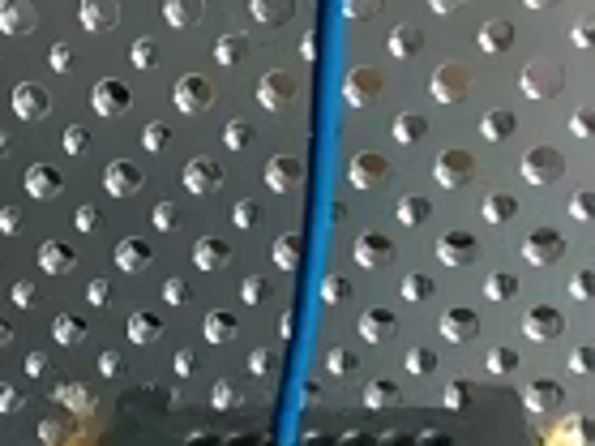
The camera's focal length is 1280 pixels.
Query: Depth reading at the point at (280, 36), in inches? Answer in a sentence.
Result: It's about 11.7 inches away.
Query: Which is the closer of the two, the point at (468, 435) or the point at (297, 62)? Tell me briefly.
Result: Closer: the point at (468, 435)
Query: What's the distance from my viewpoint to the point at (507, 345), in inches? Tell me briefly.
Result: Roughly 12.5 inches.
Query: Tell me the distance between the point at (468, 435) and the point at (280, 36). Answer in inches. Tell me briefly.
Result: Somewhere around 7.4 inches.
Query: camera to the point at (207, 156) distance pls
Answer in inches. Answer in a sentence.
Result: That's 12.2 inches.
